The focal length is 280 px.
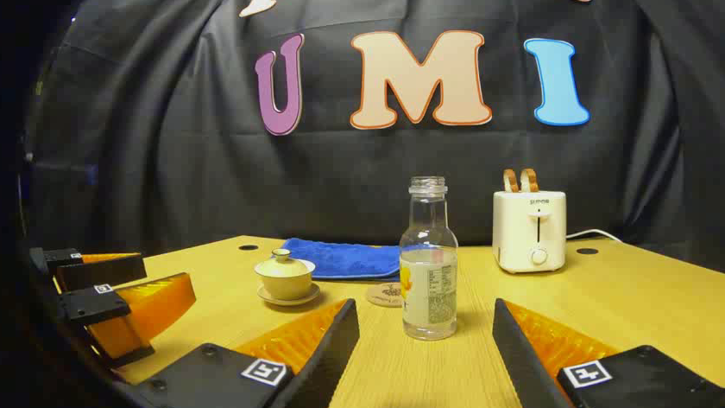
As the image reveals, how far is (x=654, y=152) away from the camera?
39.0cm

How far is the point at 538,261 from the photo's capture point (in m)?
0.379

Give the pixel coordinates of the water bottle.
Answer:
(429, 260)

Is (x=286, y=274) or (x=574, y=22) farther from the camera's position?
(x=574, y=22)

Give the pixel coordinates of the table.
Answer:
(654, 299)

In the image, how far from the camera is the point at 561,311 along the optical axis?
24.9cm

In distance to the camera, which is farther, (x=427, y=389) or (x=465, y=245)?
(x=465, y=245)

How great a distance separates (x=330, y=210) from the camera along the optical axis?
760 millimetres

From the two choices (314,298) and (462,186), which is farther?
(462,186)

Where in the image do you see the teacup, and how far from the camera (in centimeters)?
(285, 277), 33.7 centimeters

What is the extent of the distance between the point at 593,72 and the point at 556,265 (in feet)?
1.972

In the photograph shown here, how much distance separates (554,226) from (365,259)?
34.5cm

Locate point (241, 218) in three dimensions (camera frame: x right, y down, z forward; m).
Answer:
(-0.380, 0.054, 0.793)

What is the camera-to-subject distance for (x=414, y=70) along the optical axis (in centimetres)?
60.8

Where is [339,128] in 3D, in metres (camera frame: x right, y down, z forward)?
(-0.066, -0.221, 0.695)

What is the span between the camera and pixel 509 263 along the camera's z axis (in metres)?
0.420

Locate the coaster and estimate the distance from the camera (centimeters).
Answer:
(385, 294), 38.6 centimeters

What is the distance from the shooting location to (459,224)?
2.164ft

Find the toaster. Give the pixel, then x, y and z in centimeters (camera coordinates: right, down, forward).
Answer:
[531, 230], at (27.5, 5.5, 38.9)

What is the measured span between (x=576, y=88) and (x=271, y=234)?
0.990 m

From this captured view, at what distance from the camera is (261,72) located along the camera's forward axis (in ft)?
2.390

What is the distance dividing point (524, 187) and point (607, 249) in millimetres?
287

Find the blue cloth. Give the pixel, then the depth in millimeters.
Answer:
(343, 258), 509 millimeters
